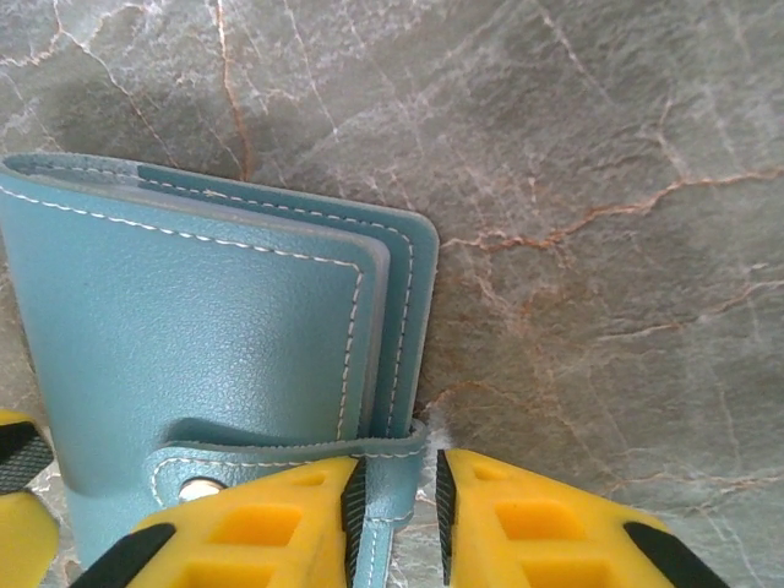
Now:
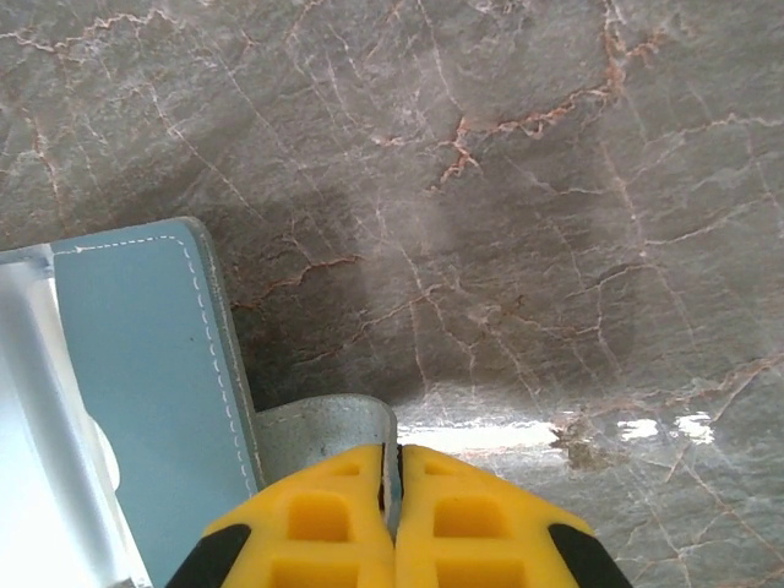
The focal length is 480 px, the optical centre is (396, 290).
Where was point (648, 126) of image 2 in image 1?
out of view
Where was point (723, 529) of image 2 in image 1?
out of view
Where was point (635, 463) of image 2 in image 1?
out of view
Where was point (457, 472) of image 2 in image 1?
on the gripper
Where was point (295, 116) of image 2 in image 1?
out of view
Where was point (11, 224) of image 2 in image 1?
[146, 97]
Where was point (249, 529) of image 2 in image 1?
on the gripper
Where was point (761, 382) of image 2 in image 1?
out of view
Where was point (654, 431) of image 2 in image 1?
out of view
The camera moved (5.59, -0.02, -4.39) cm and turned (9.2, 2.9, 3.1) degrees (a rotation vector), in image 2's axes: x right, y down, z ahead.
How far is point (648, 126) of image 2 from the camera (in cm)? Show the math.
Same point in image 1: out of view, so can't triangulate
Depth by eye ≈ 9.0 cm
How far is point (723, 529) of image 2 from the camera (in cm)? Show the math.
Same point in image 1: out of view, so can't triangulate
Depth by eye ≈ 10.6 cm
